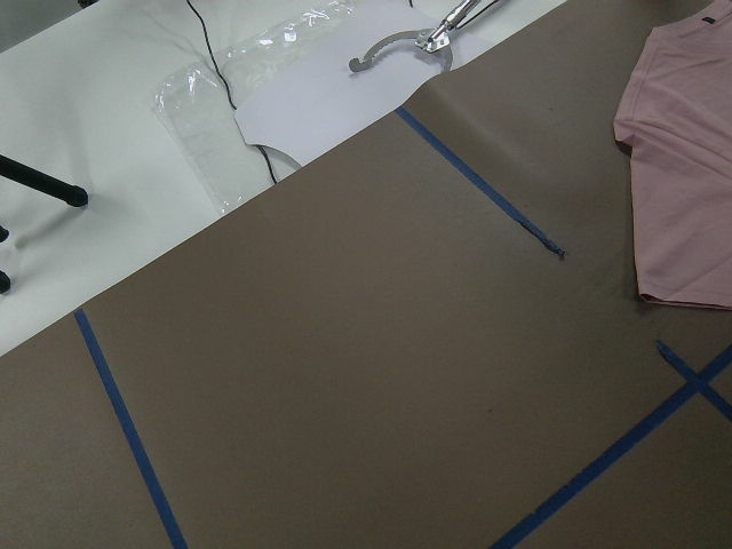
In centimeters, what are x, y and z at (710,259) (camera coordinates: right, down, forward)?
(29.3, -1.6, 45.2)

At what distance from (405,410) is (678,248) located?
0.28 metres

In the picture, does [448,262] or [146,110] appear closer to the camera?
[448,262]

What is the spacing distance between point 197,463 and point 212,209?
0.985 ft

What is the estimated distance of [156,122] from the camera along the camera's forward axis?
2.141 feet

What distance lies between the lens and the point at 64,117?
0.66 m

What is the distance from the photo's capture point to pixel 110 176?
611 mm

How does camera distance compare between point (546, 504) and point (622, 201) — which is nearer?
point (546, 504)

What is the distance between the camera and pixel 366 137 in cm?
51.2

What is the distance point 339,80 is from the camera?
0.69 meters

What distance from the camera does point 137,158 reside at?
624mm

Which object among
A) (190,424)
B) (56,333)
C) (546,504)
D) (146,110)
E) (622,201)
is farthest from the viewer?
(146,110)

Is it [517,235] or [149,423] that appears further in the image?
[517,235]

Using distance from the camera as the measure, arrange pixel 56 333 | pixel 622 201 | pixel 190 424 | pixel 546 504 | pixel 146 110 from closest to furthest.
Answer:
1. pixel 546 504
2. pixel 190 424
3. pixel 56 333
4. pixel 622 201
5. pixel 146 110

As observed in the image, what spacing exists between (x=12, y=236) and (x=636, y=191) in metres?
0.63

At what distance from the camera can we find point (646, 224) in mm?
467

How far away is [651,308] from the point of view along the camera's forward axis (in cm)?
43.1

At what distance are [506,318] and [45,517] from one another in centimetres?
36.1

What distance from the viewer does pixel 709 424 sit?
38.8 cm

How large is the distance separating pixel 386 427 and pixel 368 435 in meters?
0.01

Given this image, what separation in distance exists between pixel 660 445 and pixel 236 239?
0.37 meters

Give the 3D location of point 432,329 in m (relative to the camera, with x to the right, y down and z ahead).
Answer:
(0.053, 0.042, 0.423)

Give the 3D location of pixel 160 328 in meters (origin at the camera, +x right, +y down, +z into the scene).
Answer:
(-0.163, 0.041, 0.422)
